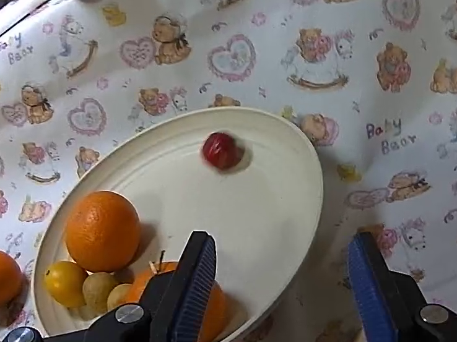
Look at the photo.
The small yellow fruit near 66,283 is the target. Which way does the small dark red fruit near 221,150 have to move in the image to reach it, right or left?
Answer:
left
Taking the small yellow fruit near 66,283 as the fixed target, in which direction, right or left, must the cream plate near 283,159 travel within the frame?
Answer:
left
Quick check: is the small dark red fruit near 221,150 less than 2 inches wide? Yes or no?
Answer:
yes
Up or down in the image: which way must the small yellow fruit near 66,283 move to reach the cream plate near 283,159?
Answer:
up
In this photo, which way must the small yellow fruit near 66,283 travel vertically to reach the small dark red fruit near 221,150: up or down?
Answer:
up
